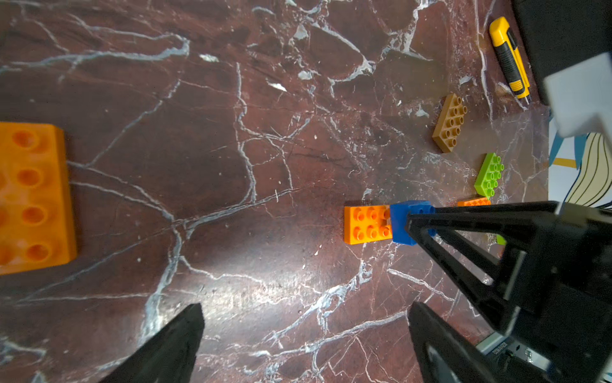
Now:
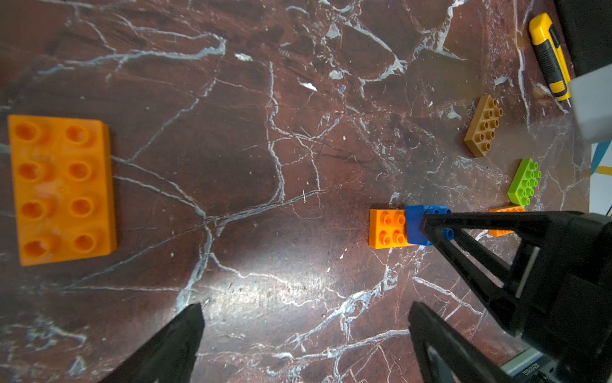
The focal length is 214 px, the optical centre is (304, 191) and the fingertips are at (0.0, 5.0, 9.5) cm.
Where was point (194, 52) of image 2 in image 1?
[155, 53]
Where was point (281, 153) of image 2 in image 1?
[251, 153]
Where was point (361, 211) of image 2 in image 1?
[334, 208]
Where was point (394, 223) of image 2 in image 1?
[367, 219]
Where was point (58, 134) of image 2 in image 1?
[5, 140]
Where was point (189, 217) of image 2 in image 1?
[156, 221]
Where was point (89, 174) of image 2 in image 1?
[41, 180]
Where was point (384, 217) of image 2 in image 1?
[358, 213]
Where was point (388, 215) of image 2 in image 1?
[361, 212]
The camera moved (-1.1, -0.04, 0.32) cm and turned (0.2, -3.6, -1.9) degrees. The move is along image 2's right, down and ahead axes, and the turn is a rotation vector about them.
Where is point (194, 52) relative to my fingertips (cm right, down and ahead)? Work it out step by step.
Match in image 1: (155, 53)
Lens distortion: small
Corrected for the turn = (155, 53) rotated by (-0.2, 3.6, 1.9) degrees = (179, 55)
Shift in x = 179 - 194 = -15 px
Pixels from centre = 179 - 304 = -125 px
Depth = (focal length × move right - pixels from centre × move ahead) / shift = (214 × (-1.1) - (-125) × 0.32) / (-15) = (-235.4 - (-40)) / (-15) = -195.4 / (-15) = 13.0 cm
Right of the camera ≈ -6.7 cm
Down from the camera ≈ -7.9 cm
From the fingertips = (right, down, depth) - fingertips = (-6.7, -7.9, 13.0) - (0.0, 5.0, 9.5) = (-6.7, -12.9, 3.5) cm
If I closed now, would that point be between the fingertips? no
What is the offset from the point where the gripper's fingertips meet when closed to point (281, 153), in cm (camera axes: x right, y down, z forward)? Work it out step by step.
Match in image 1: (251, 153)
Lens distortion: small
Corrected for the turn = (251, 153) rotated by (-0.2, 3.6, 1.9) degrees = (266, 153)
Shift in x = 266 - 281 = -15 px
Pixels from centre = 266 - 304 = -38 px
Depth = (focal length × move right - pixels from centre × move ahead) / shift = (214 × (-1.1) - (-38) × 0.32) / (-15) = (-235.4 - (-12.16)) / (-15) = -223.24 / (-15) = 14.9 cm
Right of the camera = (x - centre x) × depth / focal length = (281 - 304) × 14.9 / 214 = -1.6 cm
Down from the camera = (y - centre y) × depth / focal length = (153 - 191) × 14.9 / 214 = -2.6 cm
From the fingertips = (right, down, depth) - fingertips = (-1.6, -2.6, 14.9) - (0.0, 5.0, 9.5) = (-1.6, -7.6, 5.4) cm
If I closed now, would that point be between the fingertips? no
